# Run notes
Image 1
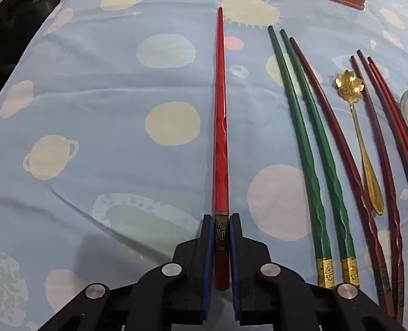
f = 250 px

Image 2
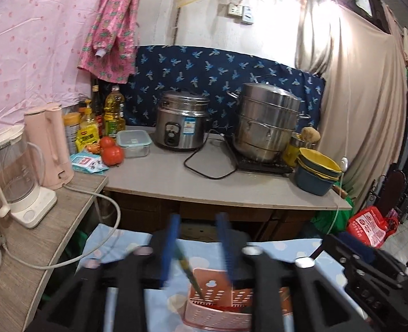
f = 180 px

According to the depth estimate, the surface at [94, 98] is 710 mm from the camera.
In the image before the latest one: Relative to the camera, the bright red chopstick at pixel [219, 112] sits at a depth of 158 mm.
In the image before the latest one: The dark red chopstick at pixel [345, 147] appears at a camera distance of 152 mm.
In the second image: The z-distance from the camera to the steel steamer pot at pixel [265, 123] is 655 mm.
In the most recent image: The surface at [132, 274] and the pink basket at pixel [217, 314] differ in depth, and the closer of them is the surface at [132, 274].
